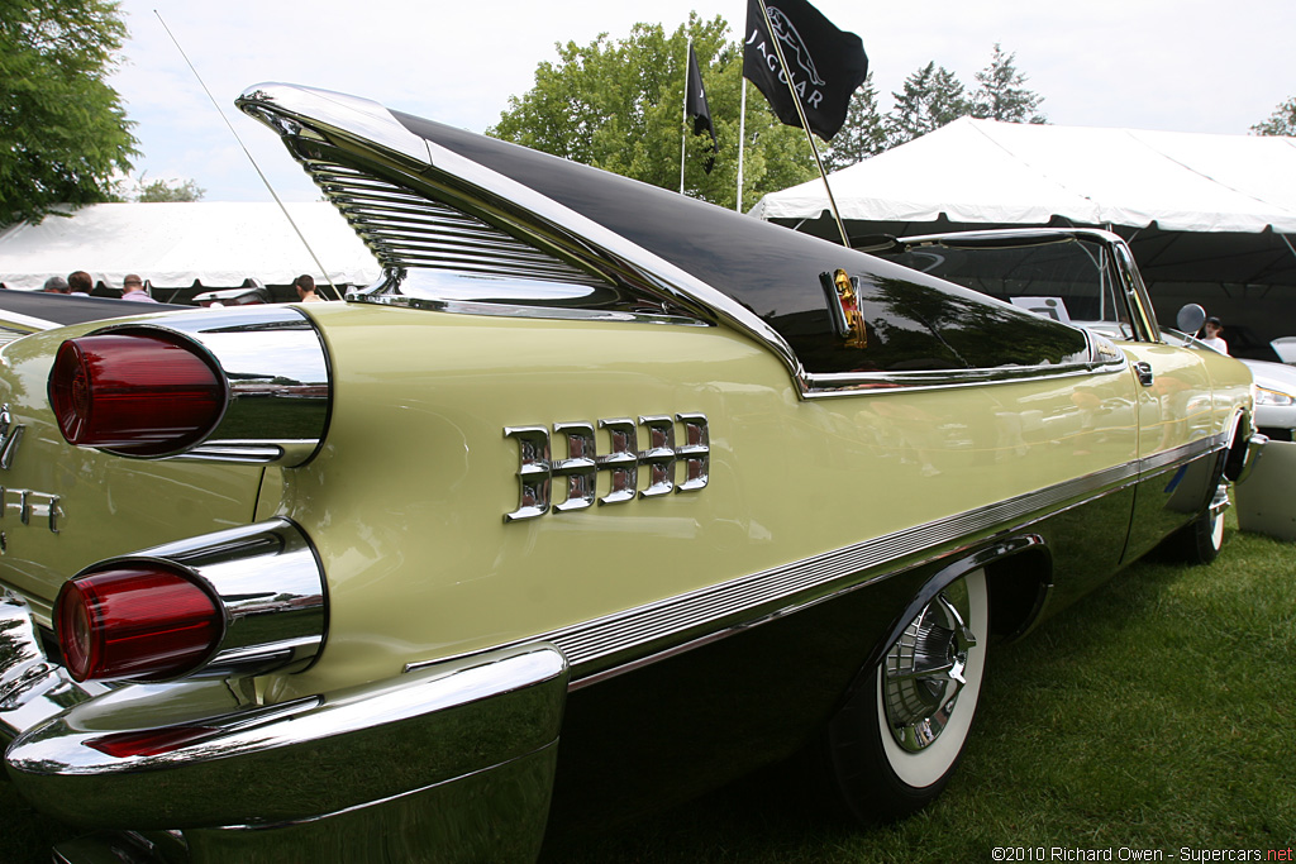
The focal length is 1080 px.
the chrome tail light bezel near (252, 383) width across: 19 cm
camera depth of the chrome vent louvre: 149 cm
closer one (the windshield, the chrome tail light bezel near (252, 383)): The chrome tail light bezel
